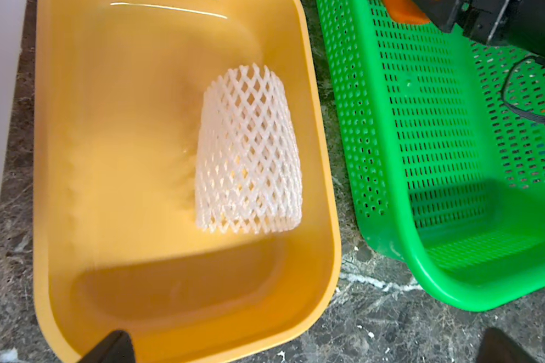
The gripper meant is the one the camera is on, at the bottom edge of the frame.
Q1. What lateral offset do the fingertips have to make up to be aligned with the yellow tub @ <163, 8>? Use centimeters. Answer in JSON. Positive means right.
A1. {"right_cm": -10.8}

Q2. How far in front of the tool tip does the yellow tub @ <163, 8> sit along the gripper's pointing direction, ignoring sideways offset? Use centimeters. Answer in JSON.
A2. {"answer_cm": 23.8}

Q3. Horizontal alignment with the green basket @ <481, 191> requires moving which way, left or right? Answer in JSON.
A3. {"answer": "right"}

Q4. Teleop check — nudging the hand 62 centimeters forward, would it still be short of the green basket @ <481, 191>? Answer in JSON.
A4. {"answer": false}

